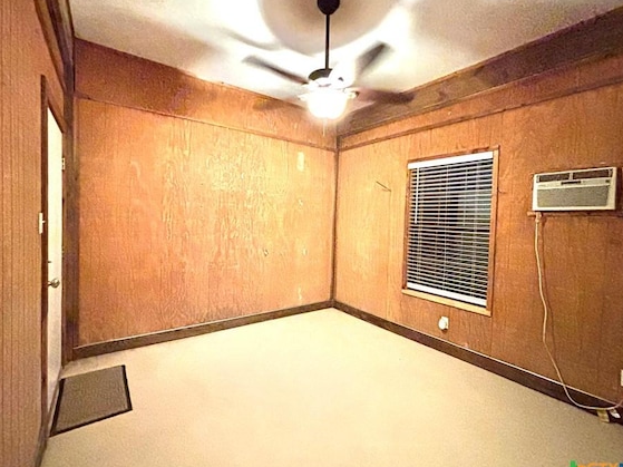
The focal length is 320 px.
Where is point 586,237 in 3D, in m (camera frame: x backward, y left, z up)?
(-2.20, -1.88, -0.03)

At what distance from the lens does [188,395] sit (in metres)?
2.26

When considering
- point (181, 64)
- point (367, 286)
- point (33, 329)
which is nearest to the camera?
point (33, 329)

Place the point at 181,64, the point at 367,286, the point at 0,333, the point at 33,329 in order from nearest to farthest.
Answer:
the point at 0,333 → the point at 33,329 → the point at 181,64 → the point at 367,286

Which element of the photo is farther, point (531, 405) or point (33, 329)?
point (531, 405)

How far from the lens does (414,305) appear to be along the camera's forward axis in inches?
133

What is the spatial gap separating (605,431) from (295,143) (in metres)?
3.61

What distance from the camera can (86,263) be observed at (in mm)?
2728

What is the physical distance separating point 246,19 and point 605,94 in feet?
8.09

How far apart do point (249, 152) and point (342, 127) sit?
136 cm

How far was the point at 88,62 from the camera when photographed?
103 inches

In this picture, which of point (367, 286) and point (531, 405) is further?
point (367, 286)

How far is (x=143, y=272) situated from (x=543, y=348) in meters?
3.40

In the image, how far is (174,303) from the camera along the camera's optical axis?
3.19 metres

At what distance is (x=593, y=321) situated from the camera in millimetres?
2175

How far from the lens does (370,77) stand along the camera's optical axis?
123 inches

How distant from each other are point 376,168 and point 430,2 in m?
1.91

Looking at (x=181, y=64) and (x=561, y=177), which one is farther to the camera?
(x=181, y=64)

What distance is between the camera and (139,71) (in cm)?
284

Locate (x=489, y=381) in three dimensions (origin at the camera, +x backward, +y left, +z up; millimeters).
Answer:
(-2556, -1408, -1170)

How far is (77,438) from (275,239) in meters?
2.47

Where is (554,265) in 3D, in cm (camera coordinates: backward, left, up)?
(-235, -177, -23)

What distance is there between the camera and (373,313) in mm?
3829
